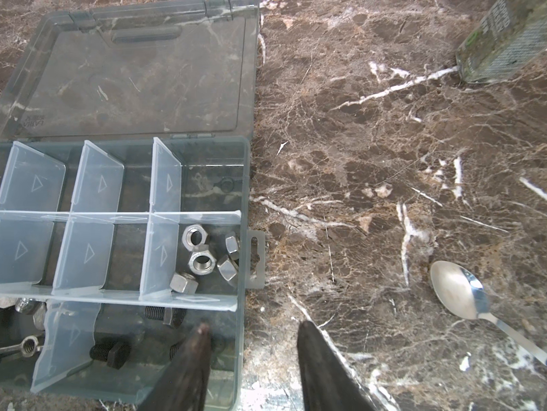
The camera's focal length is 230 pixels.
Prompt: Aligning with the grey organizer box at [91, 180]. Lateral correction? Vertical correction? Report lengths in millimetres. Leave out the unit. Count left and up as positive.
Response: +149, +9

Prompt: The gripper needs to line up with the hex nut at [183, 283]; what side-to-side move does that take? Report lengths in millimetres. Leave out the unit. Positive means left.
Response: +61

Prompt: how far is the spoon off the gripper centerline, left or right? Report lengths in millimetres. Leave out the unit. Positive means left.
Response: -169

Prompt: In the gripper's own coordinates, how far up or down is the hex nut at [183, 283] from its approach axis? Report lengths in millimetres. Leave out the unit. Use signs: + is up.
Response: -62

